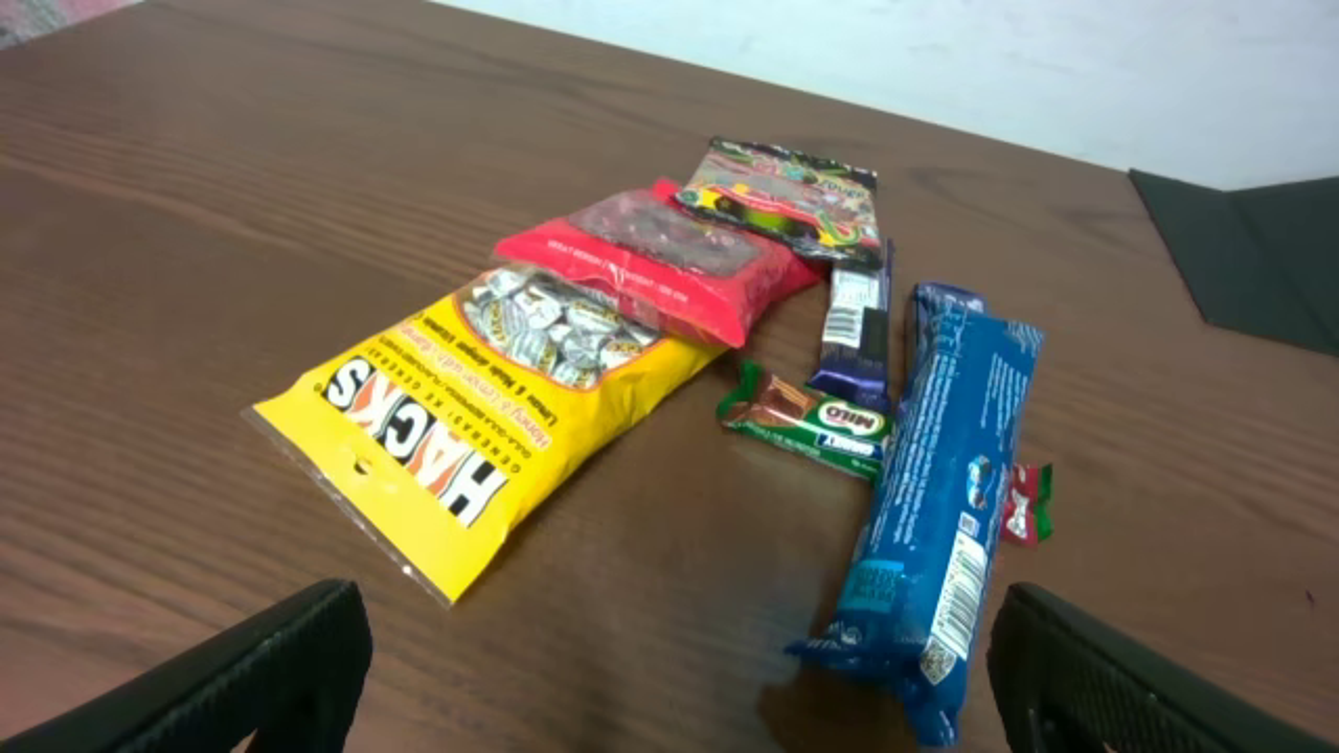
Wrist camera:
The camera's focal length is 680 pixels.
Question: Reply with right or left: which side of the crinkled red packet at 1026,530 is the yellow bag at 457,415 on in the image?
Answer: Left

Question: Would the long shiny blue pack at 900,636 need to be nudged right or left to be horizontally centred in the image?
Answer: Left

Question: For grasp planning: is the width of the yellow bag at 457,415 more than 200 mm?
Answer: Nope

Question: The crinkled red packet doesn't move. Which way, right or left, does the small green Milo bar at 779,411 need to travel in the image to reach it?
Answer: Right

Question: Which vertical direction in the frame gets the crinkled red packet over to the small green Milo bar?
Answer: Up

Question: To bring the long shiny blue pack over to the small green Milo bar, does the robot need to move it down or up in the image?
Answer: Up

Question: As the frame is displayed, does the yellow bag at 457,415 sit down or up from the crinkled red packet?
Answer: Up

